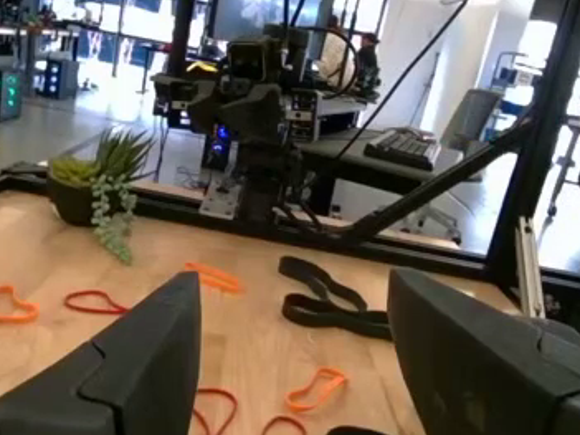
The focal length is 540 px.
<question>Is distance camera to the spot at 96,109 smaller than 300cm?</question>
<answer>No.</answer>
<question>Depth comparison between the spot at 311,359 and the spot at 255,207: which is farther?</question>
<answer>The spot at 255,207.</answer>
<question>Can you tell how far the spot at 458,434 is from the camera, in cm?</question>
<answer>8.2cm.</answer>
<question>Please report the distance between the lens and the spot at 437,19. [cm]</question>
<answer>523.2cm.</answer>
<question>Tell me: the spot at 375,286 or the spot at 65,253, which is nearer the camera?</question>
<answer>The spot at 65,253.</answer>
